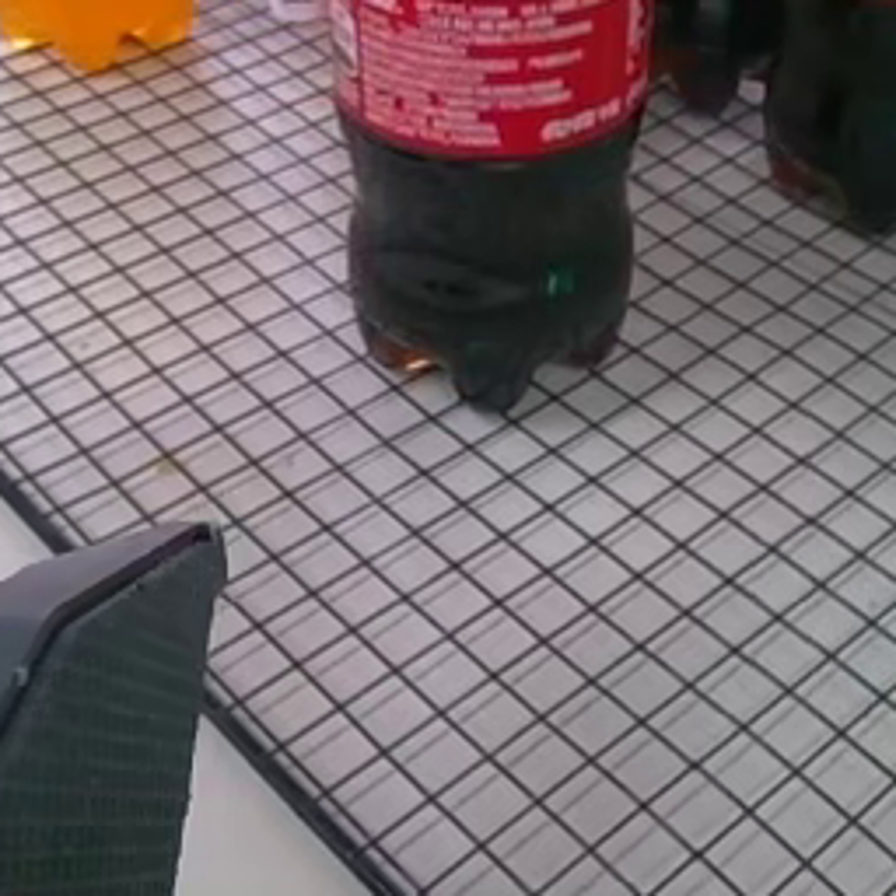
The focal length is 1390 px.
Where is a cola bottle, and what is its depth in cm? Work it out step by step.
Location: (491, 40)
Opposite edges: (334, 31), (649, 31)
Span in pixels = 649 - 334 = 315 px
True span ≈ 6.0 cm
Depth = focal length · true span / span in pixels = 1390 · 6.0 / 315 = 26.5 cm
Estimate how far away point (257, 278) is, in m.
0.348
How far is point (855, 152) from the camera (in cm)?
34.3
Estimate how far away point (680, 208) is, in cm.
37.5
